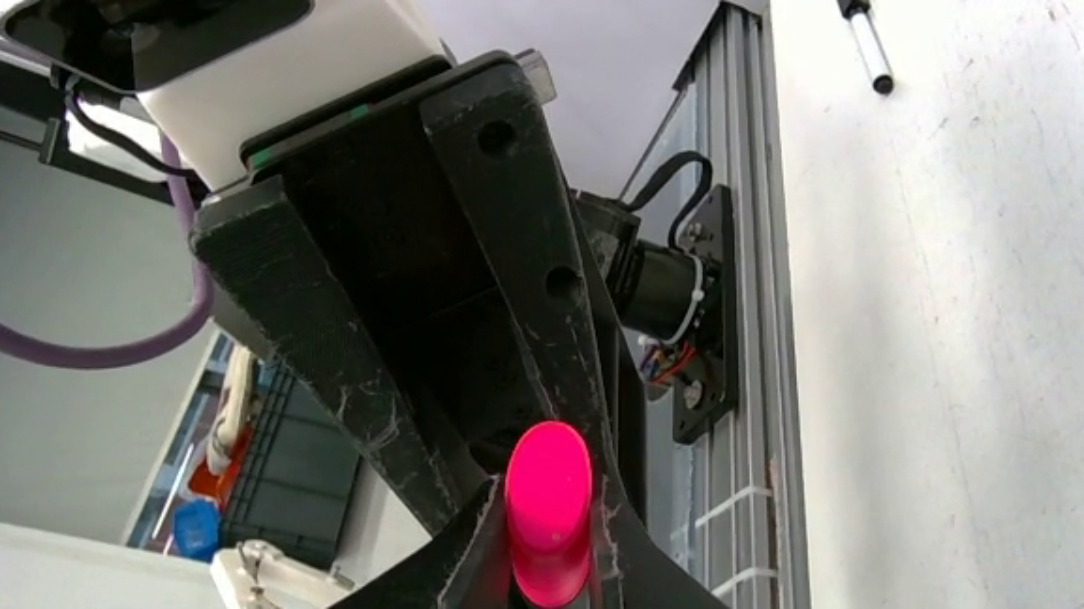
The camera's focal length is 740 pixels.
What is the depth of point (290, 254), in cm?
14.5
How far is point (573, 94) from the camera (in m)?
0.75
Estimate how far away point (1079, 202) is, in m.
0.25
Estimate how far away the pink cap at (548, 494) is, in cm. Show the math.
Real size ~ 3.5 cm
Edge pixels: (548, 421), (548, 608)
Size in pixels = 608 - 421 = 187 px
Distance from the camera = focal length * real size / size in pixels = 740 * 3.5 / 187 = 13.9 cm
